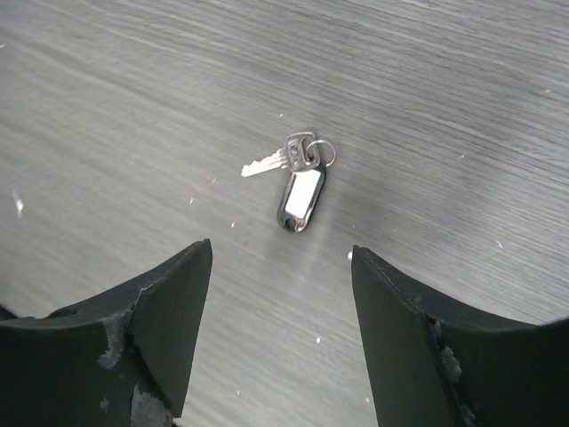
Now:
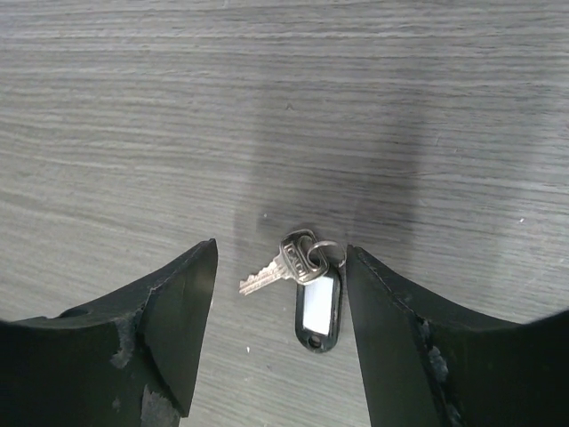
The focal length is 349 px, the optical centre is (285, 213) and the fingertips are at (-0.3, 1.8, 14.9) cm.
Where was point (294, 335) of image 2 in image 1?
[275, 217]
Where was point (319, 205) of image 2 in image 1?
[326, 116]
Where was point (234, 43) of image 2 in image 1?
out of view
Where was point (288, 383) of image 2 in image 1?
[257, 258]
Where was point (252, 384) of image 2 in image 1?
[226, 256]
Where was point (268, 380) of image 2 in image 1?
[241, 253]
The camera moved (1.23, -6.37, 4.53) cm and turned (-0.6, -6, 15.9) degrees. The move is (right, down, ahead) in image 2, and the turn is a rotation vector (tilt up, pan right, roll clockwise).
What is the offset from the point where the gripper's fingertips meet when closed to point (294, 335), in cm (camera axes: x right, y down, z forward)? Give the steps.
Same point in image 1: (275, 217)
Lens distortion: small
Corrected for the turn = (275, 217) rotated by (0.6, 6, -15.9) degrees = (312, 211)
Parallax in y = 211 - 335 = -124 px
Pixels from centre = 211 - 213 = -2 px
Depth = (focal length * move down - pixels from centre * move ahead) / parallax = (349 * (-6.37) - (-2) * 4.53) / (-124) = (-2223.13 - (-9.06)) / (-124) = -2214.07 / (-124) = 17.9 cm
Right of the camera = (x - centre x) * depth / focal length = (294 - 285) * 17.9 / 349 = 0.5 cm
Down from the camera = (y - centre y) * depth / focal length = (335 - 213) * 17.9 / 349 = 6.3 cm
From the fingertips = (right, down, depth) - fingertips = (0.5, 6.3, 17.9) - (-0.3, 1.8, 14.9) = (0.8, 4.5, 3.0) cm
Between the fingers? no
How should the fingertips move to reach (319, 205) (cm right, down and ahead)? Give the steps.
Same point in image 1: (326, 116)
Lens distortion: small
Corrected for the turn = (326, 116) rotated by (0.6, 6, -15.9) degrees = (334, 98)
Parallax in y = 98 - 205 = -107 px
Pixels from centre = 98 - 213 = -115 px
Depth = (focal length * move down - pixels from centre * move ahead) / parallax = (349 * (-6.37) - (-115) * 4.53) / (-107) = (-2223.13 - (-520.95)) / (-107) = -1702.18 / (-107) = 15.9 cm
Right of the camera = (x - centre x) * depth / focal length = (319 - 285) * 15.9 / 349 = 1.5 cm
Down from the camera = (y - centre y) * depth / focal length = (205 - 213) * 15.9 / 349 = -0.4 cm
From the fingertips = (right, down, depth) - fingertips = (1.5, -0.4, 15.9) - (-0.3, 1.8, 14.9) = (1.8, -2.2, 1.0) cm
Between the fingers? no
